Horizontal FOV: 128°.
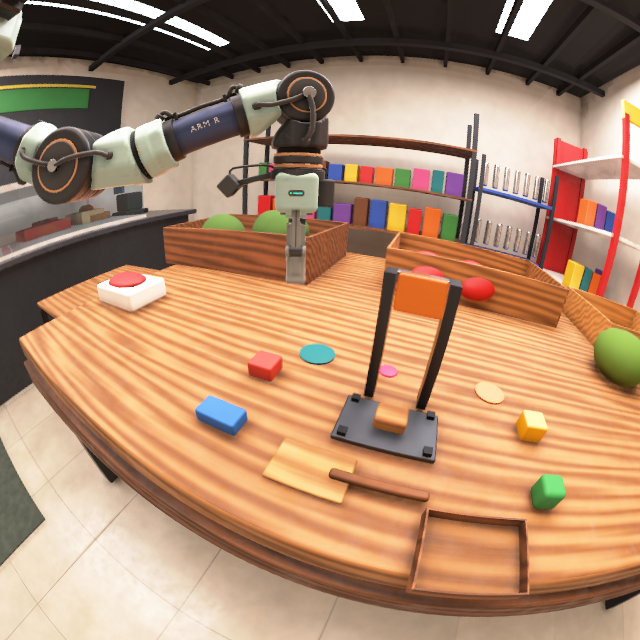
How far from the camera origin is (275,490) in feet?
1.219

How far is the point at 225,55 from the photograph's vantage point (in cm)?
262.2

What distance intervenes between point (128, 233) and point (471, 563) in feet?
9.913

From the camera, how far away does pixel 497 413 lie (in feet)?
1.725

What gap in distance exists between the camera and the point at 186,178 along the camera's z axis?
446.6cm

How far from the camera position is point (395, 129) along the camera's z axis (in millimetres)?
3244

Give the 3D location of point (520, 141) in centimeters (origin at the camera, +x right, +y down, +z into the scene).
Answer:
(271.1, -241.4, 266.2)

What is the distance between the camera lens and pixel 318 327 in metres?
0.842

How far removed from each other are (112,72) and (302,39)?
275.7 centimetres

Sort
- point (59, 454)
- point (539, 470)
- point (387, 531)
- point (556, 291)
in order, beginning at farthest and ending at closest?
point (59, 454) → point (556, 291) → point (539, 470) → point (387, 531)

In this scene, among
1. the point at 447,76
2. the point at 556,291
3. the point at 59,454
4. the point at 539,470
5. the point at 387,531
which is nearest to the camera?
the point at 387,531

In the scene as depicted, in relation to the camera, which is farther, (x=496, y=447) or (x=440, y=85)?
(x=440, y=85)

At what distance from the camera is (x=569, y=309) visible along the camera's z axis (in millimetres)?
1059

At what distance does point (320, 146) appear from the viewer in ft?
0.982

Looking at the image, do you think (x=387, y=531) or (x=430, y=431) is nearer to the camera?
(x=387, y=531)

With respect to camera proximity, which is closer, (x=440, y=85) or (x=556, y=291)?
(x=556, y=291)

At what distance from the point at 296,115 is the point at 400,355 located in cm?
61.3

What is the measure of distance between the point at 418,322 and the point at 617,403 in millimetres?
747

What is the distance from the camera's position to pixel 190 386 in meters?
0.564

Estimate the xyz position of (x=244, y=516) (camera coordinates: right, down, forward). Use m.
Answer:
(-0.106, 0.275, 0.326)

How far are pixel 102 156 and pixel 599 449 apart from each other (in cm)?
101.5

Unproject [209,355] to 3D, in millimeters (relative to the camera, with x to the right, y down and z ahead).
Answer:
(-276, 89, 675)

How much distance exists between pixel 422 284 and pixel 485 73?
4471mm
